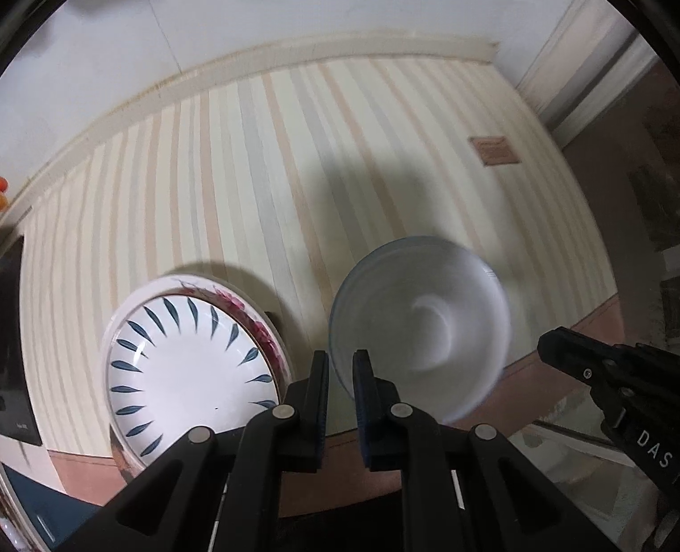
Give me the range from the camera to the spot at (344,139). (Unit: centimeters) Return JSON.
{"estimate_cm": 29.1}
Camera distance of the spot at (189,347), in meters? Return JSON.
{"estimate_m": 0.217}
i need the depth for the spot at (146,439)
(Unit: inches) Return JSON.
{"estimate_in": 7.2}
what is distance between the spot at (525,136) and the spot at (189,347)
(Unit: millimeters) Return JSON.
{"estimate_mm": 535}
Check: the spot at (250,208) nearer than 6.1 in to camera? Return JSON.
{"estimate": false}
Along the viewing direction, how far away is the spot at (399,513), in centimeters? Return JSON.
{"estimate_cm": 20.3}
